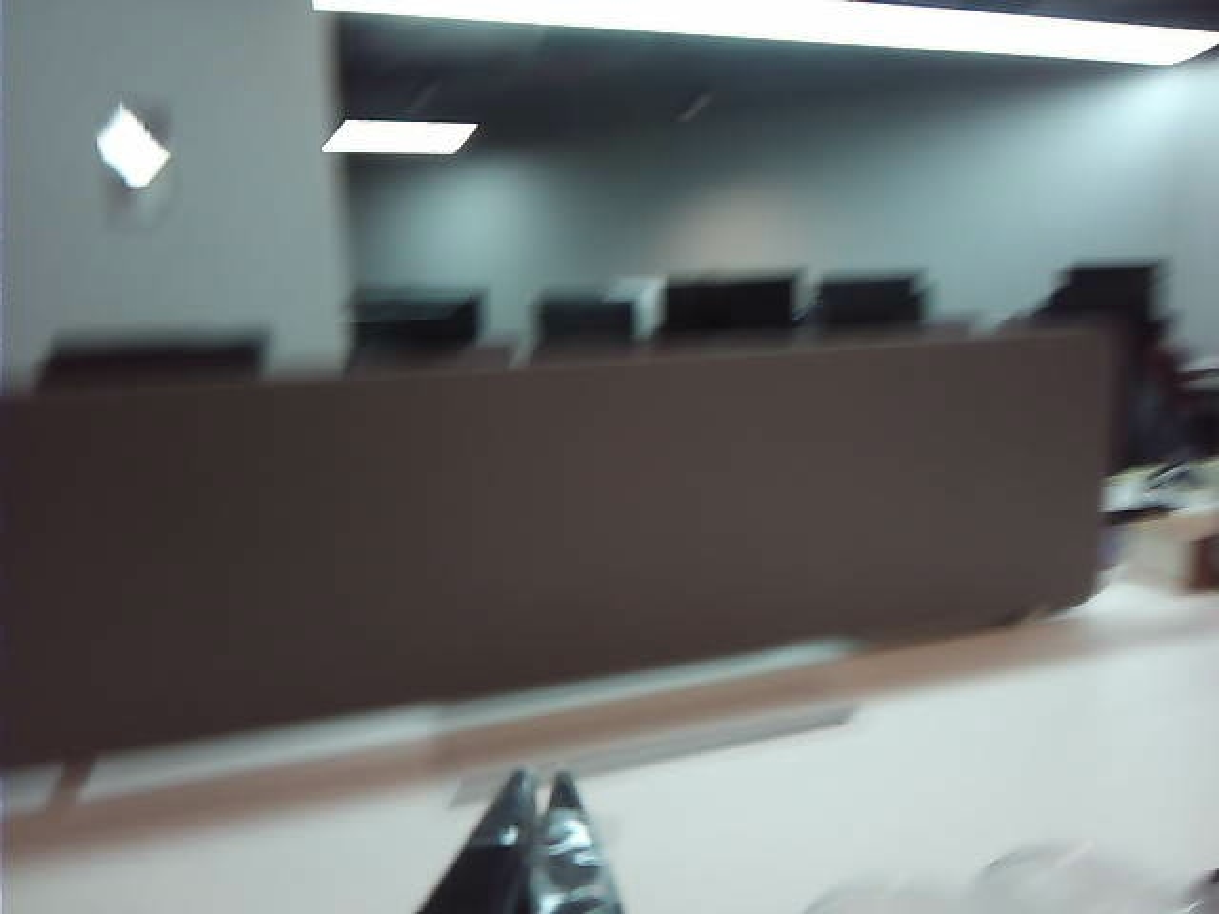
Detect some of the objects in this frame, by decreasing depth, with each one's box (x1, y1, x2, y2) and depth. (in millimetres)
black office chair: [347, 291, 482, 371]; 3117 mm
black office chair: [1032, 261, 1206, 472]; 2335 mm
black office chair: [36, 333, 267, 390]; 1074 mm
dark brown desk divider: [0, 331, 1109, 764]; 751 mm

